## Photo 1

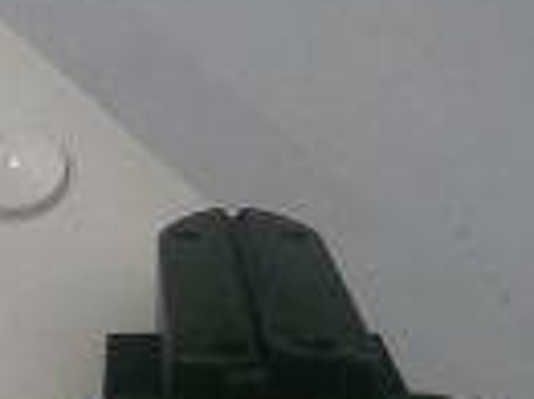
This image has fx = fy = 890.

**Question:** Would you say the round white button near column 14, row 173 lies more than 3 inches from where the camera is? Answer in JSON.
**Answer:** {"estimate": true}

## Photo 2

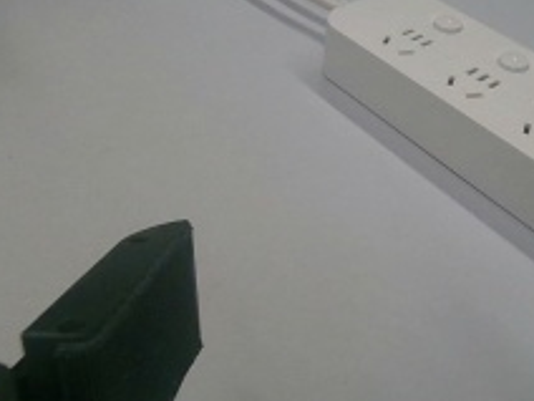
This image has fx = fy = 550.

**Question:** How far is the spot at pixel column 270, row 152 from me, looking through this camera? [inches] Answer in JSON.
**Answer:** {"estimate_in": 9.9}

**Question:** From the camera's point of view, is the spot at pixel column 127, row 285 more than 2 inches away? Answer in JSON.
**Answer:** {"estimate": true}

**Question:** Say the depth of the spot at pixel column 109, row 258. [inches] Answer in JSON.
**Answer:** {"estimate_in": 3.4}

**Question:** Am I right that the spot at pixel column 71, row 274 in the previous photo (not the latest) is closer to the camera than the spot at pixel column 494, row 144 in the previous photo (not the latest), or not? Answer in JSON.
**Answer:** {"estimate": true}

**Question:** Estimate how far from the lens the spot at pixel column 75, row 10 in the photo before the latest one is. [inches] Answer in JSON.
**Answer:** {"estimate_in": 7.1}

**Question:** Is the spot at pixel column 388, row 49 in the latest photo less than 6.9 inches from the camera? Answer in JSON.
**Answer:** {"estimate": false}

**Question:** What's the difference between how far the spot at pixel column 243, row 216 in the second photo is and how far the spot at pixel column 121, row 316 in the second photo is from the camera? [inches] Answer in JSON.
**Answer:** {"estimate_in": 6.1}

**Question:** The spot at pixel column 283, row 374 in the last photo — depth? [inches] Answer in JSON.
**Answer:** {"estimate_in": 6.9}

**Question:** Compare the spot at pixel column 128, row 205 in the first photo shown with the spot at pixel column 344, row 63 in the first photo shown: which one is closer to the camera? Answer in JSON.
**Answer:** {"estimate": "spot at pixel column 128, row 205 in the first photo shown"}

